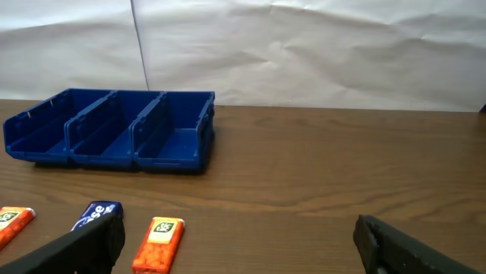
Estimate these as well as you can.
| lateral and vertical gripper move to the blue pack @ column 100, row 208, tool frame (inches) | left 7 / down 5 |
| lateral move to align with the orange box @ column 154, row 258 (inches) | left 4 |
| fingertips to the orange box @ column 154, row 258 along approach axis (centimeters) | 9 |
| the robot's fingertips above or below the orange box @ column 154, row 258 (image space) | above |
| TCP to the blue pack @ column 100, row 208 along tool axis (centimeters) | 15 |
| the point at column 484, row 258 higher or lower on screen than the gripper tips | lower |
